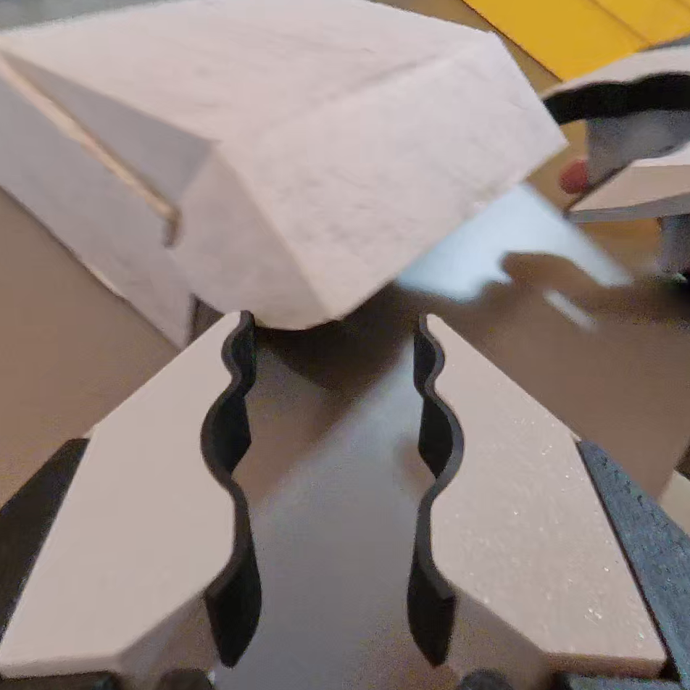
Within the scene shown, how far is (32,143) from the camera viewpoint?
0.19 meters

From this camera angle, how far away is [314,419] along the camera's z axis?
7.95 inches

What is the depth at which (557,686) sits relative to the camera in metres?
0.06

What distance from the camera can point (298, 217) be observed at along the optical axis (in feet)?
0.47

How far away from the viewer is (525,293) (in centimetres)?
28.0

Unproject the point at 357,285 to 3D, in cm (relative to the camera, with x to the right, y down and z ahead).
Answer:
(0.3, -1.5, 15.0)

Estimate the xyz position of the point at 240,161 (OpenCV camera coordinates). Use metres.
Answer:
(-0.024, -0.042, 0.139)

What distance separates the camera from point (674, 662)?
0.06 metres

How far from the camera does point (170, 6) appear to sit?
206mm

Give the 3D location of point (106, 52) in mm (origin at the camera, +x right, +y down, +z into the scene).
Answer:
(-70, -85, 176)

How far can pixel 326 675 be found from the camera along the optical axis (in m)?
0.15

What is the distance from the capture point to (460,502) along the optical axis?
3.20 inches
